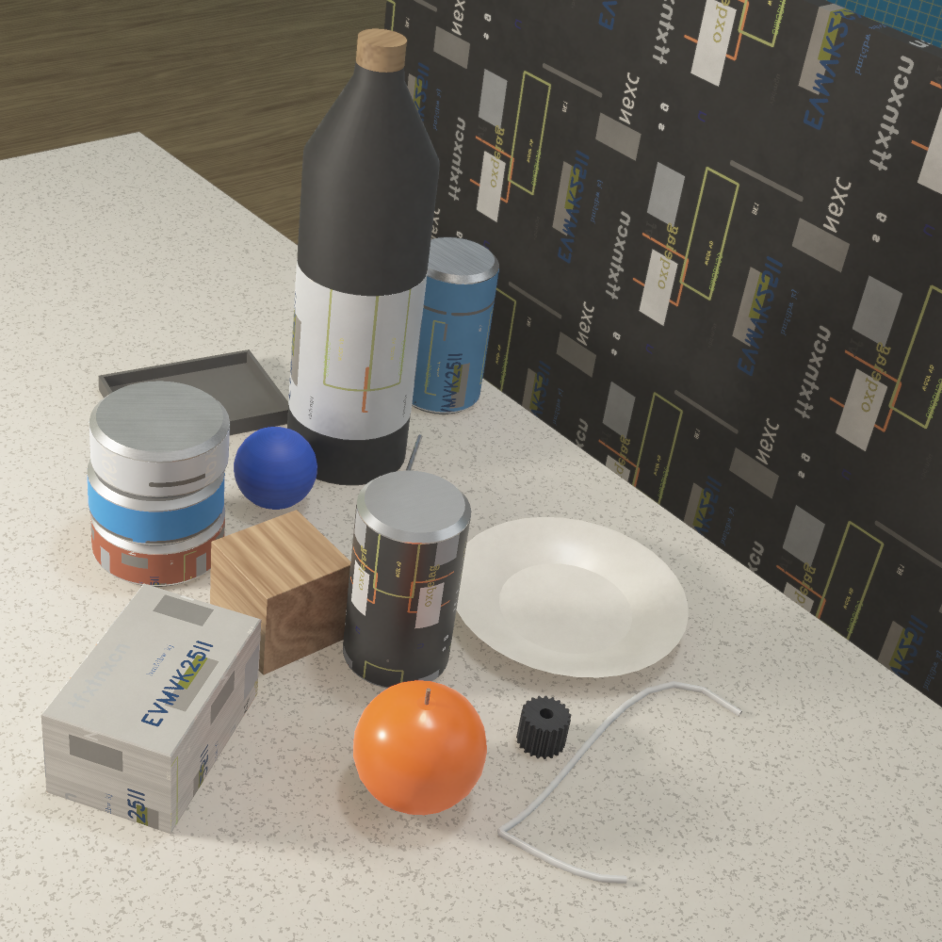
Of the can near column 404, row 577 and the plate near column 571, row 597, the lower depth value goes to the can.
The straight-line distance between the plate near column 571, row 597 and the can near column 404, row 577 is 6.9 inches.
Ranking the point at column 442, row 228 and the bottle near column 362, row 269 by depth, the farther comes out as the point at column 442, row 228.
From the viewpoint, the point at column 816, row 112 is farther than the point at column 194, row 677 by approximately 17.8 inches.
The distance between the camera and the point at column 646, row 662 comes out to 35.9 inches.
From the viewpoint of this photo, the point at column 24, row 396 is 42.8 inches away.
